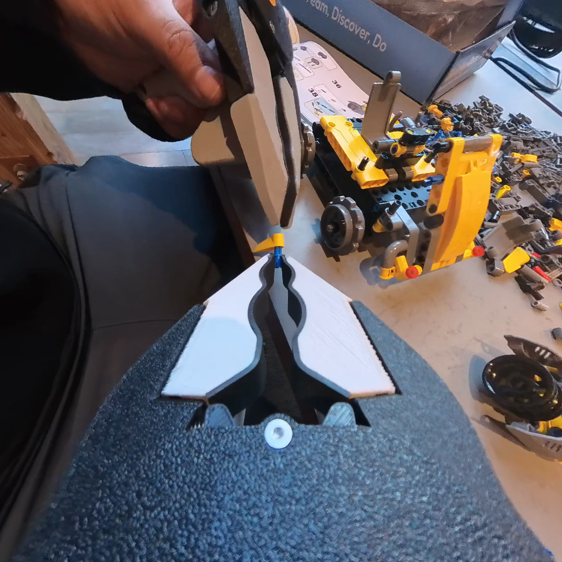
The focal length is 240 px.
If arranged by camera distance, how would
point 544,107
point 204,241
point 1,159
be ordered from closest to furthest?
point 204,241
point 544,107
point 1,159

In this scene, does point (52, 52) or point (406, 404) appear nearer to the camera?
point (406, 404)

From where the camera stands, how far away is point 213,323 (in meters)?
0.09

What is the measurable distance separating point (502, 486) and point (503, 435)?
27mm

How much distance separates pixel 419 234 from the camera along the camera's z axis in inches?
6.02

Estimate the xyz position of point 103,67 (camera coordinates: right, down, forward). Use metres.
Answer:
(-0.120, -0.144, 0.161)

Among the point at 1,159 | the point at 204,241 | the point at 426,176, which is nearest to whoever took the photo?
the point at 426,176

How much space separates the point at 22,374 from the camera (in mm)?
156

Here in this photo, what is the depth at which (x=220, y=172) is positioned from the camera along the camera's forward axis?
19.6 cm

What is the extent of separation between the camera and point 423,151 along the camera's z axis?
17.1 cm

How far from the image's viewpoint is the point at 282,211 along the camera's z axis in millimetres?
149

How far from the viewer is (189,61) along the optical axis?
127mm

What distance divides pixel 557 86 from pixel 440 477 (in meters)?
0.73

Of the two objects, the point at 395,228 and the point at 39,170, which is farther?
the point at 39,170

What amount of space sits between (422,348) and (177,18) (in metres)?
0.24

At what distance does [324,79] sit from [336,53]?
0.10 metres

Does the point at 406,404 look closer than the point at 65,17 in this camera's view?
Yes

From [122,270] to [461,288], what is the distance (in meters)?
0.31

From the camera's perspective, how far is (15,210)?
0.22 metres

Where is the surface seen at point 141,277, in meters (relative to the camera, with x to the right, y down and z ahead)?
(-0.143, -0.004, 0.244)

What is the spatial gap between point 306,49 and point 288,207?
0.28m

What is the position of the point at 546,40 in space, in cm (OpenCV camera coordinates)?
(158.7, -143.9, 142.1)

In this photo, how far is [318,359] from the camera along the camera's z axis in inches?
2.88
